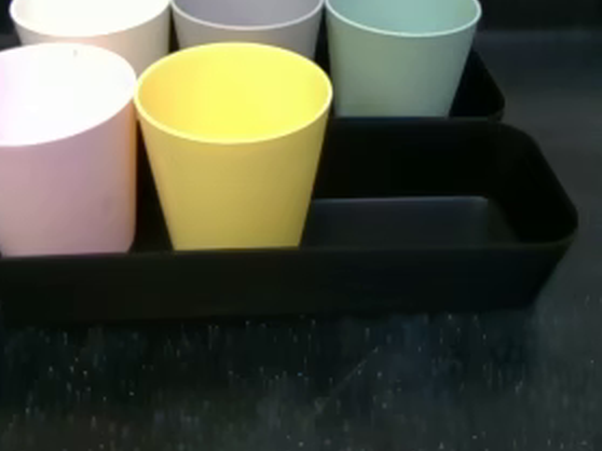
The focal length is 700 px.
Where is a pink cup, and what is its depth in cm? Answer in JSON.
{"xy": [39, 147], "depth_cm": 23.7}
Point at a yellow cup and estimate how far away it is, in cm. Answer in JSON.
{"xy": [236, 145], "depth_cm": 23.9}
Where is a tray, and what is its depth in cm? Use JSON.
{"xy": [490, 249], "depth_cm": 26.5}
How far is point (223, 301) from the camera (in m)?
0.278
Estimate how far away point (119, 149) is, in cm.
26.3
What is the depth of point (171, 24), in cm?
34.8
